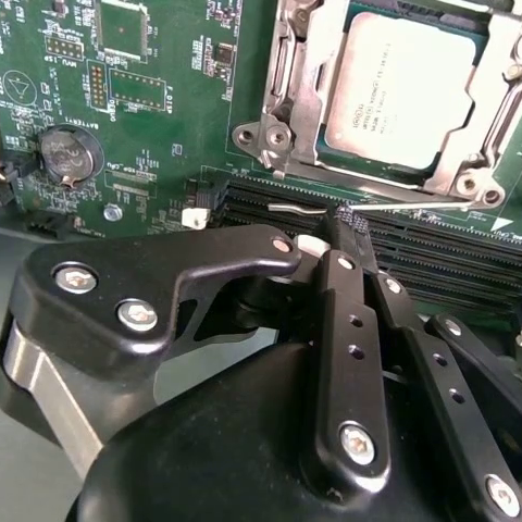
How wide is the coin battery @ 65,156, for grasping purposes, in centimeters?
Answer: 2 cm
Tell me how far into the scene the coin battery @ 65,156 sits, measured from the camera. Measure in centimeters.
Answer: 16 cm
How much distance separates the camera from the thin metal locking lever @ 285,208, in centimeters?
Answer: 17 cm
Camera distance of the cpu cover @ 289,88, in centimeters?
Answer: 14 cm
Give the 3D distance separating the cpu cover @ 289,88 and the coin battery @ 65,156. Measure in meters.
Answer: 0.09 m
